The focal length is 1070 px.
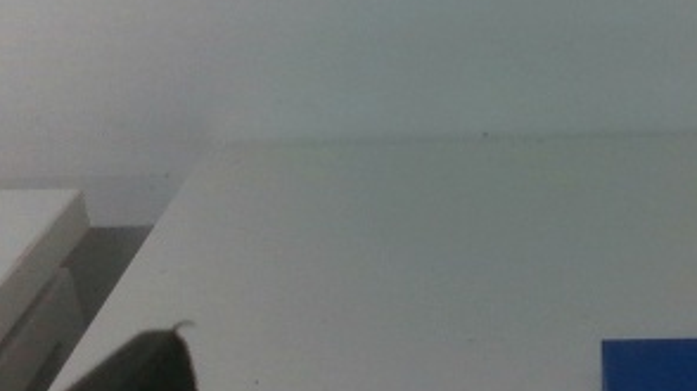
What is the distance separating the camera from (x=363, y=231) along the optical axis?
559mm

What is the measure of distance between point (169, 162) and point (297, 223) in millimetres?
145

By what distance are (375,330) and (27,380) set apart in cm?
19.7

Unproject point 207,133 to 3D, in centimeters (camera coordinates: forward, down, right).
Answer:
(67.2, -3.8, -8.5)

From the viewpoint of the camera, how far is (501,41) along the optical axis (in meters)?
0.61

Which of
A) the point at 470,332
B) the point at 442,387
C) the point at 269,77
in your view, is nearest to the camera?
the point at 442,387

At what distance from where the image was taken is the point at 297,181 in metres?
0.62

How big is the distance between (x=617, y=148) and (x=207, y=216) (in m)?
0.23

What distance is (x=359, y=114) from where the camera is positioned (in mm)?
649

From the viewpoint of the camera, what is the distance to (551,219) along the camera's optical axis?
21.52 inches

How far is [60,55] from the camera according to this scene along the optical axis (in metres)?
0.66

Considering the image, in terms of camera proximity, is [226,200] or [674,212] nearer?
[674,212]

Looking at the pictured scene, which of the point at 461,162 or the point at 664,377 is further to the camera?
the point at 461,162

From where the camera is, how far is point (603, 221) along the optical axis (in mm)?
538

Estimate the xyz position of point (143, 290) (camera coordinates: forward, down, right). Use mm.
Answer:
(532, 44, -96)

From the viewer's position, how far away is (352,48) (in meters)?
0.63

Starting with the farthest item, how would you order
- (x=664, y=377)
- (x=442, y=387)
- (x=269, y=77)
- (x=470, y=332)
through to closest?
(x=269, y=77) → (x=470, y=332) → (x=442, y=387) → (x=664, y=377)

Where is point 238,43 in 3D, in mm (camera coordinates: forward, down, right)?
(640, -89, -64)

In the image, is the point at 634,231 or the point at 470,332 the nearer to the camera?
the point at 470,332

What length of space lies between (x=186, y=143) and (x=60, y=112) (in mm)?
77

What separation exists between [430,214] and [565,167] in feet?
0.29

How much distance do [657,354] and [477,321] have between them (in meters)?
0.14

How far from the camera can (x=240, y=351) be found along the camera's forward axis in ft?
1.56
